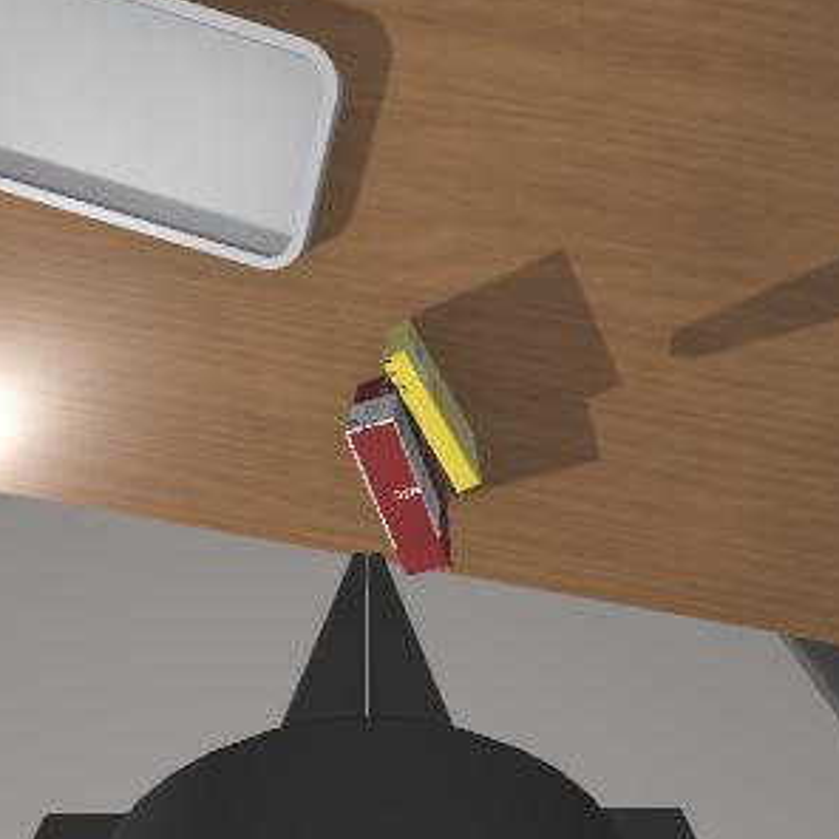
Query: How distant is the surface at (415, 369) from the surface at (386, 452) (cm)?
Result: 2.9 cm
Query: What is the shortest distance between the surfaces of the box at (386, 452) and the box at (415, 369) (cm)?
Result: 0.5 cm
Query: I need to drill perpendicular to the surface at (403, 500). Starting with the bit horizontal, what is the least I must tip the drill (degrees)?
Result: 89 deg
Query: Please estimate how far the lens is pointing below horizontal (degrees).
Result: 64 deg
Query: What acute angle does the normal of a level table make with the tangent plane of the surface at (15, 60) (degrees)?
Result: 90 deg
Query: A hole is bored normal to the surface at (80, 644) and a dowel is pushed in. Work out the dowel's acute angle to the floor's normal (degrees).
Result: 90 deg
